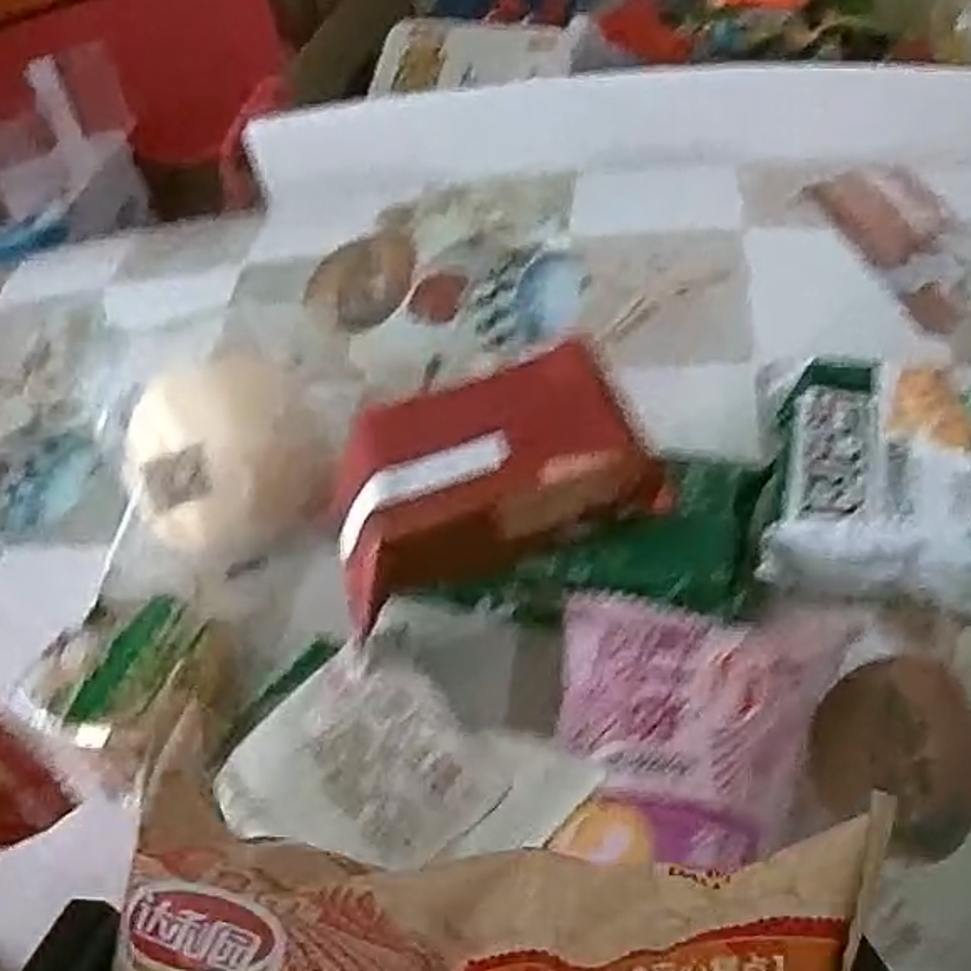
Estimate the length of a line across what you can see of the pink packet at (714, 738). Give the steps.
Real size ≈ 4.8 cm
Opposite edges: (557, 725), (804, 746)
Size in pixels = √((804 − 557)² + (746 − 725)²) = 248 px
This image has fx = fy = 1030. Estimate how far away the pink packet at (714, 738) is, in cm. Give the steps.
Depth = focal length × real size ÷ size in pixels = 1030 × 4.8 ÷ 248 = 19.9 cm
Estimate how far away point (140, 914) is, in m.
0.10
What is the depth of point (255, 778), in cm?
21.5
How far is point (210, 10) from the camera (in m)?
0.47
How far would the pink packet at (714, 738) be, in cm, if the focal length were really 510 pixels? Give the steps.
Depth = focal length × real size ÷ size in pixels = 510 × 4.8 ÷ 248 = 9.9 cm
